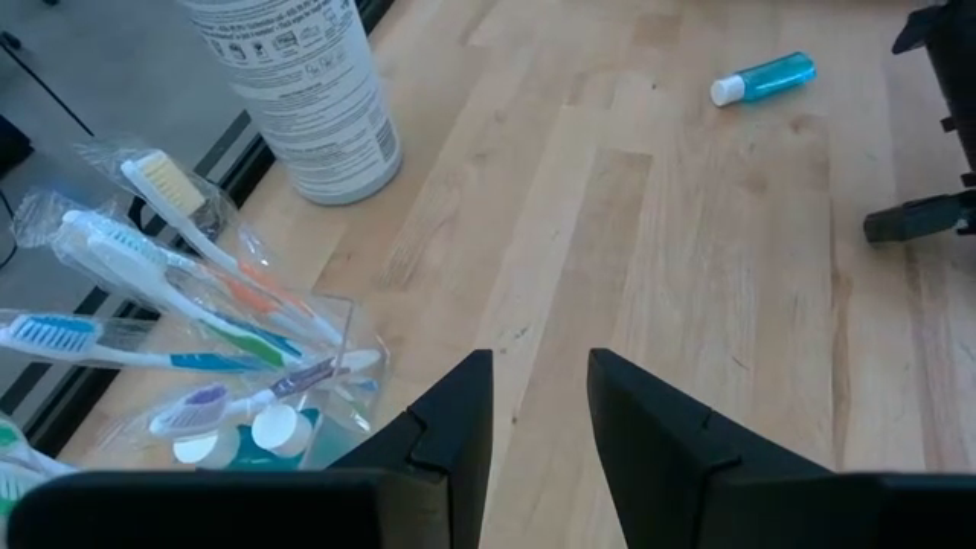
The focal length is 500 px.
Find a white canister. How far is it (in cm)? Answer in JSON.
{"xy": [290, 44], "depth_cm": 30.7}
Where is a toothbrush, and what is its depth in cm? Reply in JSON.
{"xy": [52, 336], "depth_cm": 20.5}
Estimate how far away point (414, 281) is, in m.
0.384
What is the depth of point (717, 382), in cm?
31.8
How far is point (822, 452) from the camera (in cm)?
28.9
